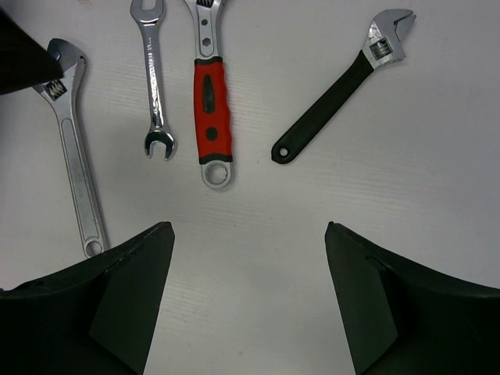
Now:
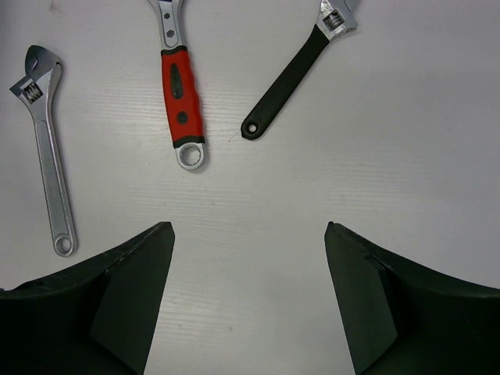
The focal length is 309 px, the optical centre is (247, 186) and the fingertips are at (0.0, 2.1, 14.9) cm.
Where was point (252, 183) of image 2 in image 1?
[277, 208]
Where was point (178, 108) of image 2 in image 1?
[208, 123]
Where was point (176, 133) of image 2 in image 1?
[203, 149]
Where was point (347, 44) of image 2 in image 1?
[392, 71]
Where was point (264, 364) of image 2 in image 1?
out of view
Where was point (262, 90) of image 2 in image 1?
[298, 112]
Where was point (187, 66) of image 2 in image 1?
[221, 79]
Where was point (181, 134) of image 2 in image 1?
[209, 151]
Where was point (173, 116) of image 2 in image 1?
[202, 131]
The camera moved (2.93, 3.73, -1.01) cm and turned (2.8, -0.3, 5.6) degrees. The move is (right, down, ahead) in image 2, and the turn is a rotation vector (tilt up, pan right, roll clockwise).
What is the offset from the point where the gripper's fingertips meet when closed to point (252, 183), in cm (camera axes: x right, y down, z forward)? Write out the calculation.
Same point in image 1: (277, 208)
Lens distortion: small
With the camera's turn undone = (277, 208) rotated by (-2.8, 0.3, -5.6) degrees = (282, 220)
Disparity in y = 220 - 183 = 37 px
Pixels from centre = 220 - 186 = 34 px
Depth = (focal length * move down - pixels from centre * move ahead) / disparity = (309 * 3.73 - 34 * (-1.01)) / 37 = (1152.57 - (-34.34)) / 37 = 1186.91 / 37 = 32.1 cm
Right of the camera = (x - centre x) * depth / focal length = (252 - 247) * 32.1 / 309 = 0.5 cm
Down from the camera = (y - centre y) * depth / focal length = (183 - 186) * 32.1 / 309 = -0.3 cm
From the fingertips = (right, down, depth) - fingertips = (0.5, -0.3, 32.1) - (0.0, 2.1, 14.9) = (0.5, -2.4, 17.2) cm
Between the fingers? no
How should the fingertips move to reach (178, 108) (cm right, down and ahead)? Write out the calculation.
Same point in image 1: (208, 123)
Lens distortion: small
With the camera's turn undone = (208, 123) rotated by (-2.8, 0.3, -5.6) degrees = (205, 143)
Disparity in y = 143 - 108 = 35 px
Pixels from centre = 143 - 186 = -43 px
Depth = (focal length * move down - pixels from centre * move ahead) / disparity = (309 * 3.73 - (-43) * (-1.01)) / 35 = (1152.57 - 43.43) / 35 = 1109.14 / 35 = 31.7 cm
Right of the camera = (x - centre x) * depth / focal length = (178 - 247) * 31.7 / 309 = -7.1 cm
Down from the camera = (y - centre y) * depth / focal length = (108 - 186) * 31.7 / 309 = -8.0 cm
From the fingertips = (right, down, depth) - fingertips = (-7.1, -8.0, 31.7) - (0.0, 2.1, 14.9) = (-7.1, -10.1, 16.8) cm
Between the fingers? no
